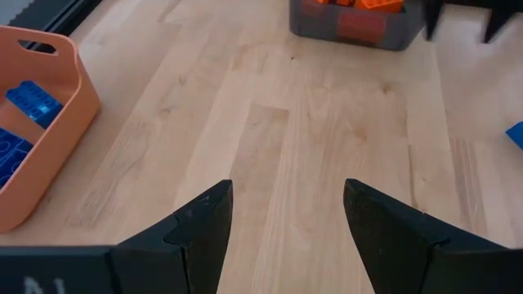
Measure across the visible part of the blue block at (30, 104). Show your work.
Physical span: about 3.2 cm
Opposite edges: (24, 113), (42, 90)
Apparent span = sqrt((42 - 24)^2 + (113 - 90)^2) = 29 px
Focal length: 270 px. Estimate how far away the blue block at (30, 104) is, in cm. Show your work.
Depth = focal length * physical span / apparent span = 270 * 3.2 / 29 = 29.8 cm
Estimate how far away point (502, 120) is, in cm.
31.7
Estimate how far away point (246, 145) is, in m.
0.298
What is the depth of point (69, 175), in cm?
28.0
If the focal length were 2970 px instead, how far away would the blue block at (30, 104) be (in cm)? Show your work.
Depth = focal length * physical span / apparent span = 2970 * 3.2 / 29 = 327.7 cm
